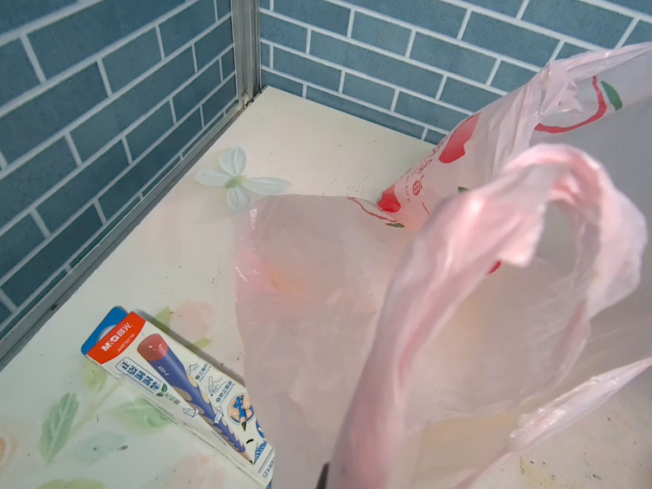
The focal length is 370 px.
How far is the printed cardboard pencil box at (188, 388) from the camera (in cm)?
32.0
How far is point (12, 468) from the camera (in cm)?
26.2
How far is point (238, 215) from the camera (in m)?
0.436
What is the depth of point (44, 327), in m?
0.325
